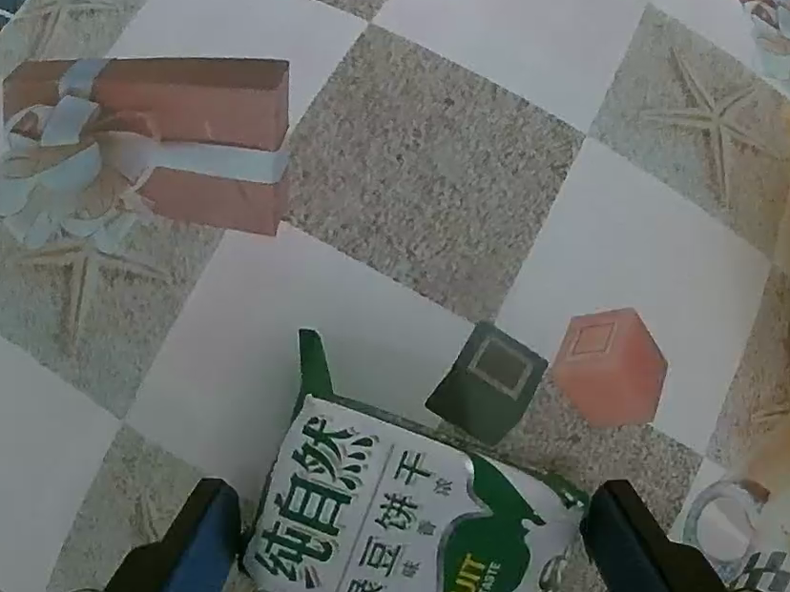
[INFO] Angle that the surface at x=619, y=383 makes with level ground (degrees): 0°
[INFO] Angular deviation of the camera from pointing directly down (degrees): 12°
